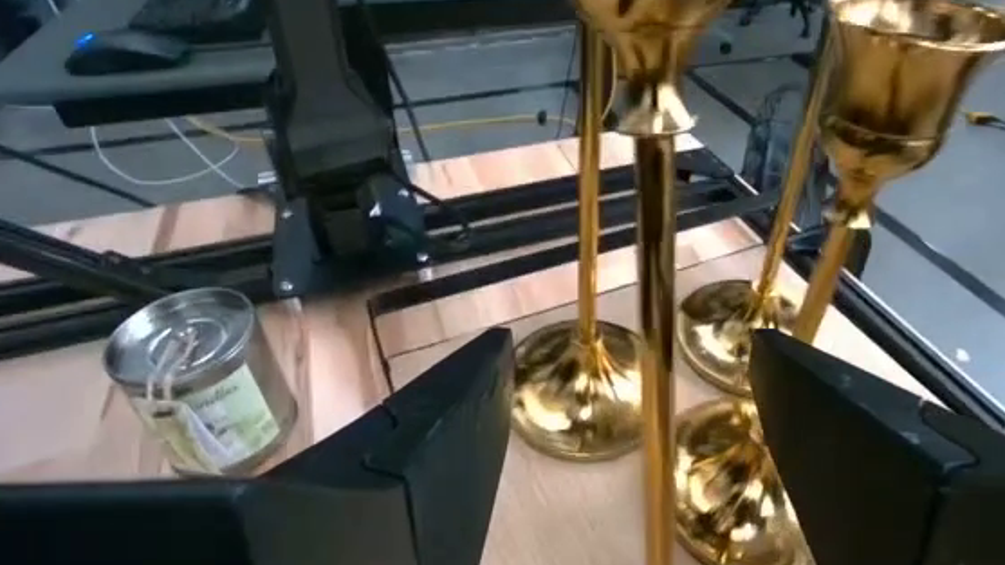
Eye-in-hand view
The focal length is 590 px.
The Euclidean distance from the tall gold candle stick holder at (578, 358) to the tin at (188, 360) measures 23 centimeters.
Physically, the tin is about 11 centimeters in length.
